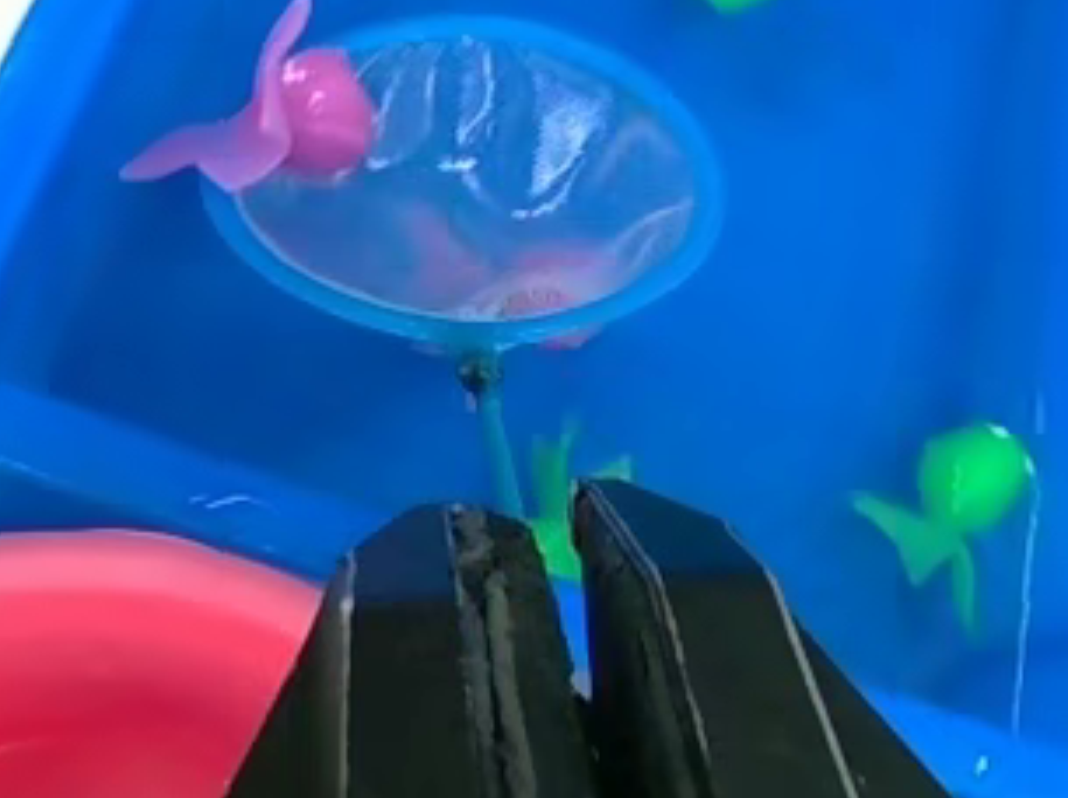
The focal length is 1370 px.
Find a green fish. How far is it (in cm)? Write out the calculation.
Pixel: (975, 477)
Endpoints: (904, 568), (1030, 473)
Span in the image = √((1030 − 904)² + (568 − 473)²) = 158 px
Real span ≈ 2.8 cm
Depth = focal length × real span ÷ span in the image = 1370 × 2.8 ÷ 158 = 24.3 cm
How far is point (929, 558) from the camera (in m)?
0.245
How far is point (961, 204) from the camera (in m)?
0.277
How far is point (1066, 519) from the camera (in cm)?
23.8
